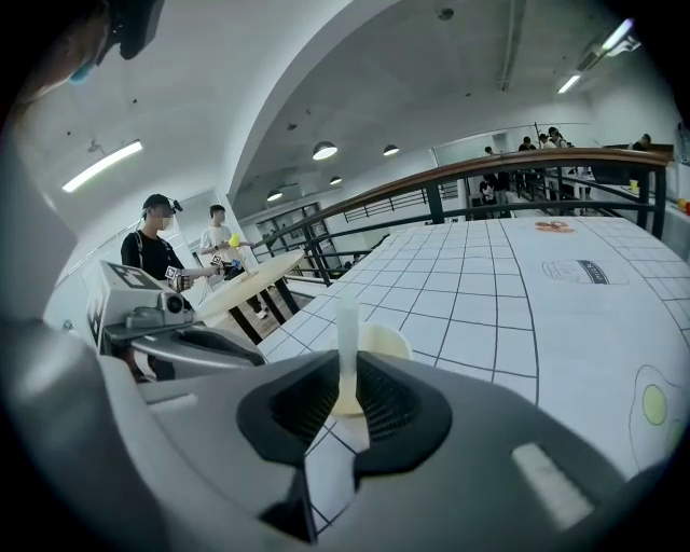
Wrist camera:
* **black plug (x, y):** can't see any black plug
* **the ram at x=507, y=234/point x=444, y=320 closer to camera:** not found
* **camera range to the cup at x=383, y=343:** 12 cm
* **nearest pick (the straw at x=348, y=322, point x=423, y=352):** the straw at x=348, y=322
